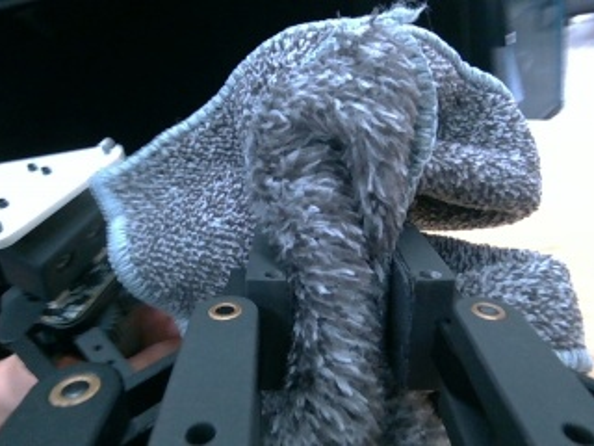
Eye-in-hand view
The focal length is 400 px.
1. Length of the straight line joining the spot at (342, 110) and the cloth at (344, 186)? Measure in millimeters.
15 mm
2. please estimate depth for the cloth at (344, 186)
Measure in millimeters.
84 mm
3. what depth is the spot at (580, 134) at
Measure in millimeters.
461 mm
